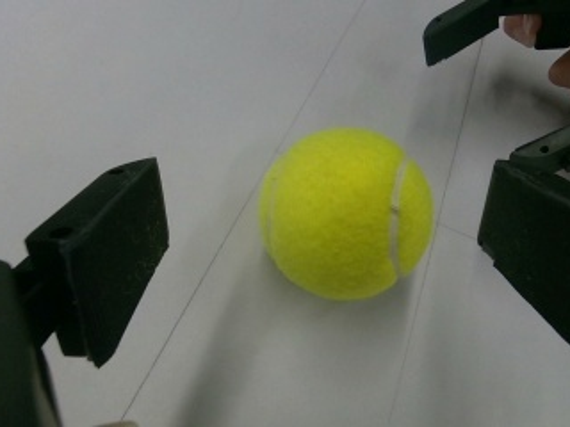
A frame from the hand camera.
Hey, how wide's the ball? Maybe 60 millimetres.
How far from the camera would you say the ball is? Estimated at 122 millimetres.
